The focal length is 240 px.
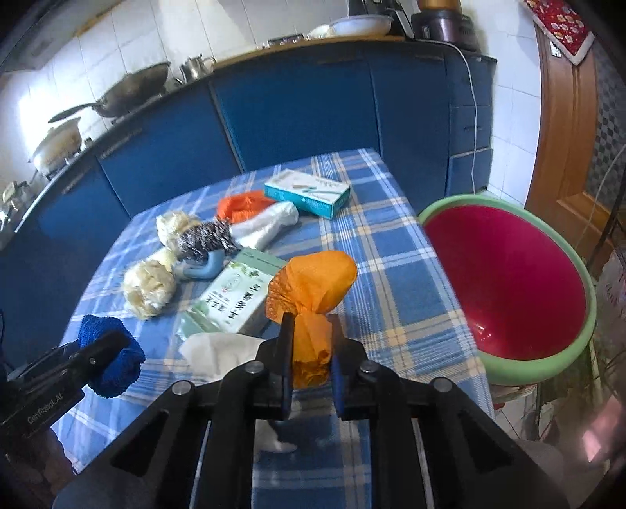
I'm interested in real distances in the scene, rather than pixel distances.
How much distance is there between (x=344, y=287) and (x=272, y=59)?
0.647 m

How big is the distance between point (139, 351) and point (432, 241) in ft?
1.092

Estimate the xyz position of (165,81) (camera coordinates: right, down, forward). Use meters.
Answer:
(-0.530, -0.650, 0.574)

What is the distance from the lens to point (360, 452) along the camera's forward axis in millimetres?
100

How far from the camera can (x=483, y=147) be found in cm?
90.4

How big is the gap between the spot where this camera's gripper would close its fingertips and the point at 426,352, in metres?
0.077

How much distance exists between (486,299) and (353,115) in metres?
0.624

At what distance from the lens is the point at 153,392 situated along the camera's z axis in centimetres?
15.1

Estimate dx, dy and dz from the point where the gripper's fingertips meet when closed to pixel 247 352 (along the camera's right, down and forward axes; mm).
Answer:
(-39, 20, 4)

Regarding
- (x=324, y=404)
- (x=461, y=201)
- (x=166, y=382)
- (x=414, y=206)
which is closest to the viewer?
(x=324, y=404)

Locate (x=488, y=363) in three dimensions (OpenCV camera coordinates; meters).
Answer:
(0.133, 0.078, 0.129)

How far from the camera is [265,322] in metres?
0.179

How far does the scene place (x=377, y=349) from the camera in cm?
14.5

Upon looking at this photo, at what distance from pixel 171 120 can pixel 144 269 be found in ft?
1.631

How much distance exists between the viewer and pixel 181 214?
0.256m

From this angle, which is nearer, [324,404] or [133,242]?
[324,404]

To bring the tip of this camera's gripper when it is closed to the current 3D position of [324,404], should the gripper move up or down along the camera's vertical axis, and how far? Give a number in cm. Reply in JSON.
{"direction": "down", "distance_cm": 5.2}

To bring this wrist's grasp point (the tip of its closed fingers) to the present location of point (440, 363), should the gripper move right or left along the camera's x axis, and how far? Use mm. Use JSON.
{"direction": "right", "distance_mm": 81}

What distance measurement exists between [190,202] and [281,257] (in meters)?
0.283

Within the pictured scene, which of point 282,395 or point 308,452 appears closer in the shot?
point 282,395

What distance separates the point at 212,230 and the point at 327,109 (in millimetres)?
569

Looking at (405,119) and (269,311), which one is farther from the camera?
(405,119)

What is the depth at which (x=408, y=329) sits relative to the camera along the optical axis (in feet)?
0.489

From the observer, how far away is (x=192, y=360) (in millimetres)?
119

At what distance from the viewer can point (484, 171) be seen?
39.43 inches

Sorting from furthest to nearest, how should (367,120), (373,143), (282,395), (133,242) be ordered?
(373,143), (367,120), (133,242), (282,395)

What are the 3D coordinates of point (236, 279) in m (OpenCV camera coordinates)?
(-0.060, 0.017, 0.188)
